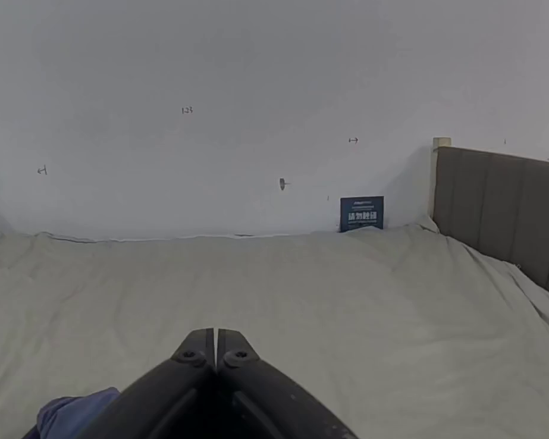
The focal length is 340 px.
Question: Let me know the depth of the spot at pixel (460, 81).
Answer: ~1194 millimetres

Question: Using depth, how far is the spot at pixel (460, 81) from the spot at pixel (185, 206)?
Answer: ~1220 millimetres

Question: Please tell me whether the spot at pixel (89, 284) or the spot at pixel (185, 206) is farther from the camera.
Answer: the spot at pixel (185, 206)

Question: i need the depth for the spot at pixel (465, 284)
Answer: ~736 millimetres

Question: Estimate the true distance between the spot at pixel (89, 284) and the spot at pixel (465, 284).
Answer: ~928 millimetres

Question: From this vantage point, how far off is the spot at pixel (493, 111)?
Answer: ~1234 millimetres

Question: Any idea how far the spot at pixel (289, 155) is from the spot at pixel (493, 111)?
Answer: ~932 millimetres

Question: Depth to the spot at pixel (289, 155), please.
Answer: ~1218 millimetres

